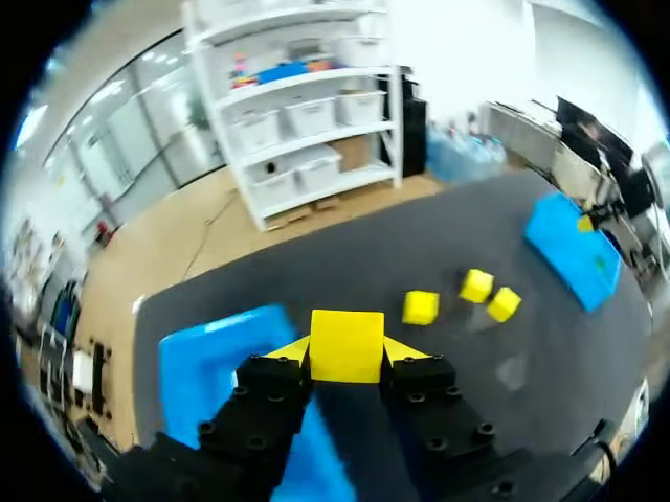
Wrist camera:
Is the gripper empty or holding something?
The gripper is holding a yellow block.
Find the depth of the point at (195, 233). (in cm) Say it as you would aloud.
one hundred fifty-five centimetres
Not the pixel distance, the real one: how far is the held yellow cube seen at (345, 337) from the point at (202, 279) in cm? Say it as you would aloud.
thirty-three centimetres
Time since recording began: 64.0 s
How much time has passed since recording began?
64.0 s have passed since recording began.
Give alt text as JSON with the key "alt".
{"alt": "Black gripper holding a yellow block above a dark table with blue trays"}
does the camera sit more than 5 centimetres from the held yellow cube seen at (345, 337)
yes
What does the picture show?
A wide-angle view shows a black gripper with yellow fingertips holding a yellow block over a dark table with blue trays and more yellow blocks, with white shelves behind.
